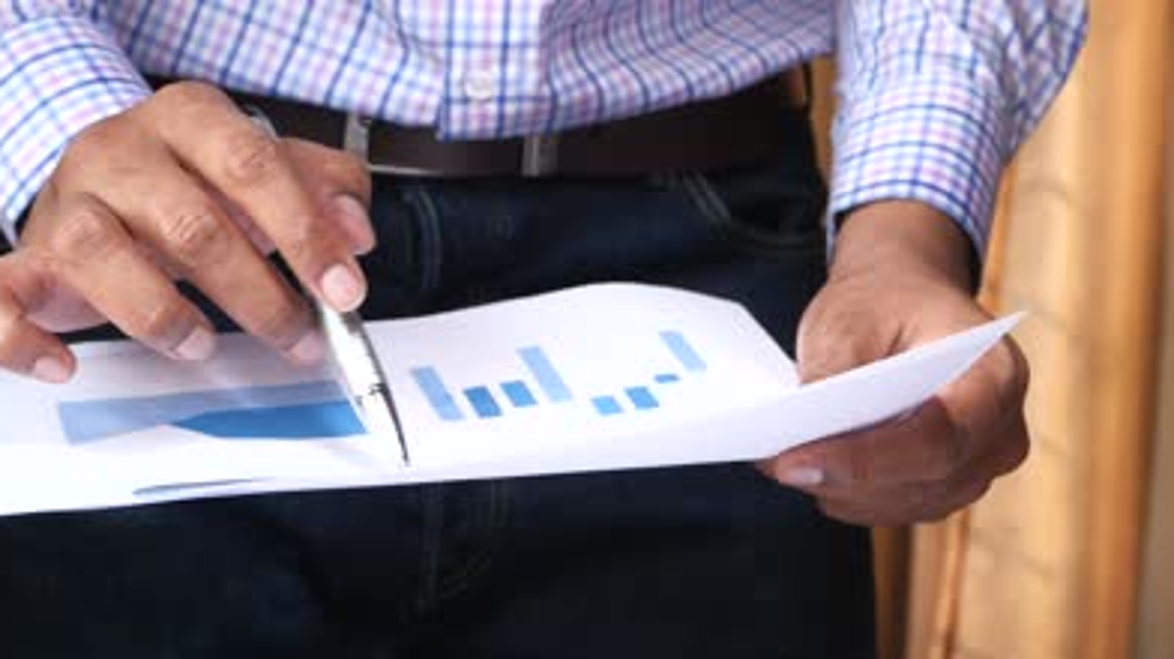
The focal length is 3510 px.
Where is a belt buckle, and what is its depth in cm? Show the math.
Pixel: (528, 151)
Edge pixels: (342, 145), (555, 160)
Span in the image = √((555 - 342)² + (160 - 145)²) = 214 px
Real span ≈ 6.6 cm
Distance = focal length · real span / span in the image = 3510 · 6.6 / 214 = 108.3 cm
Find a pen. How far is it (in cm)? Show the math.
Pixel: (351, 351)
Edge pixels: (247, 106), (405, 465)
Span in the image = √((405 - 247)² + (465 - 106)²) = 392 px
Real span ≈ 10.0 cm
Distance = focal length · real span / span in the image = 3510 · 10.0 / 392 = 89.5 cm
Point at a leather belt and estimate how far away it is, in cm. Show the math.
Pixel: (573, 148)
Edge pixels: (238, 100), (801, 106)
Span in the image = √((801 - 238)² + (106 - 100)²) = 563 px
Real span ≈ 17.7 cm
Distance = focal length · real span / span in the image = 3510 · 17.7 / 563 = 110.3 cm
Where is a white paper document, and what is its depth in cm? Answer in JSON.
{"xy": [444, 402], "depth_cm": 92.1}
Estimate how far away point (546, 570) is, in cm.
107.9
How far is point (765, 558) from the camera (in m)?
1.105
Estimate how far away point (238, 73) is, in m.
1.064
